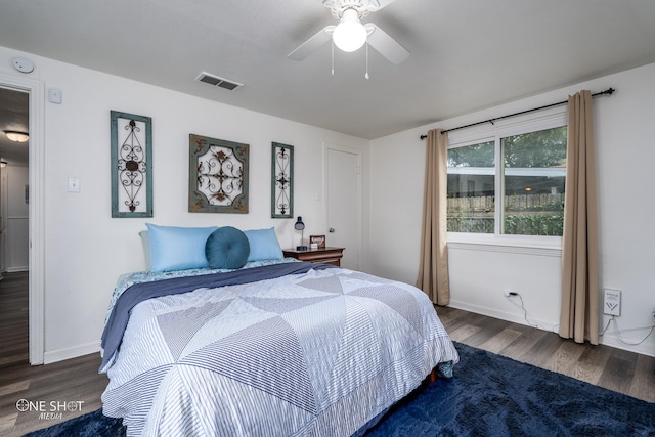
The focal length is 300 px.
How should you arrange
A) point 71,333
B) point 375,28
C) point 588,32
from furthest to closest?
point 71,333 → point 588,32 → point 375,28

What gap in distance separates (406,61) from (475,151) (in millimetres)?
1782

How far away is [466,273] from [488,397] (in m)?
1.91

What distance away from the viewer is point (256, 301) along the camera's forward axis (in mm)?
1633

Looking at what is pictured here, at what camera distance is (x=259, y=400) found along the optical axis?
1090 millimetres

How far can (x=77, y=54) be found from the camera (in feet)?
7.39

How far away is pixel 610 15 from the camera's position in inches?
71.7

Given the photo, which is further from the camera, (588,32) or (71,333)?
(71,333)

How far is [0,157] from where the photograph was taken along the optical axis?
5387 mm

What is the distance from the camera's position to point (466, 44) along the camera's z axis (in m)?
2.12

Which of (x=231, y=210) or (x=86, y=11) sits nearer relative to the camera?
(x=86, y=11)

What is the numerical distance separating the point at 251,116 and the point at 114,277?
84.3 inches

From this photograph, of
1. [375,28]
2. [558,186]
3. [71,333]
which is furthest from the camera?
[558,186]

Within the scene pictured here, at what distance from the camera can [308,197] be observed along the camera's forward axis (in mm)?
3984

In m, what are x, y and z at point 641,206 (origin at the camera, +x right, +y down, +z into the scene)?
(2.61, -0.10, 2.46)

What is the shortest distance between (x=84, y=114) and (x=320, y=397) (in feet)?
9.29

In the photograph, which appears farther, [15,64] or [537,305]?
[537,305]

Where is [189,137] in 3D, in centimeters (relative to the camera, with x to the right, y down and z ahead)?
(-138, -81, 297)

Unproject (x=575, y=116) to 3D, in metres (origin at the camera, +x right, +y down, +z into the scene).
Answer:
(2.26, -0.93, 2.70)

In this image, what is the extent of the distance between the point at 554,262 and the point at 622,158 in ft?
3.49

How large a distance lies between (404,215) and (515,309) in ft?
5.67

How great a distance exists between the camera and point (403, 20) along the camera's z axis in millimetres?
1872

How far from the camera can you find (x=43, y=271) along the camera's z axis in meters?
2.30
